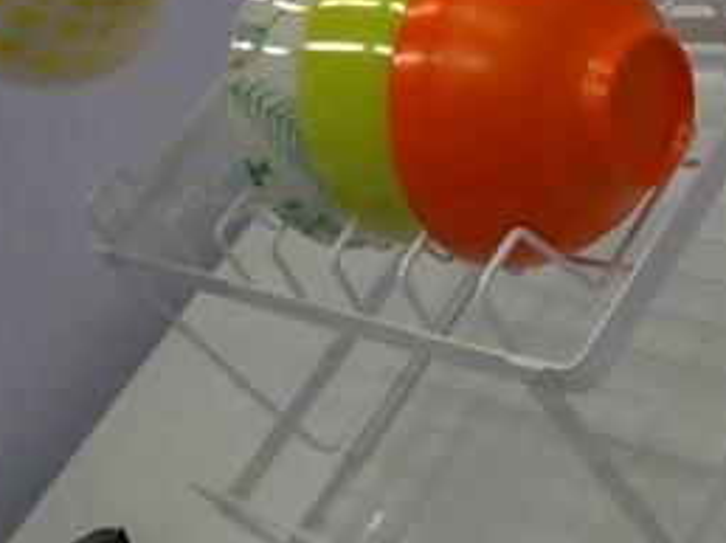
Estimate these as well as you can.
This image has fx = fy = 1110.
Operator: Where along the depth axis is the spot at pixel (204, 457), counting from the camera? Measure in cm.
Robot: 80.9
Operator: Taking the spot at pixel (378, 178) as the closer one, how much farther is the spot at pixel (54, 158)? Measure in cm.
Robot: 57.0
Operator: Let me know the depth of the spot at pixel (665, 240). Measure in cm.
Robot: 34.0
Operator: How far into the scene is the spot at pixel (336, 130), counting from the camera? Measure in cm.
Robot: 35.9
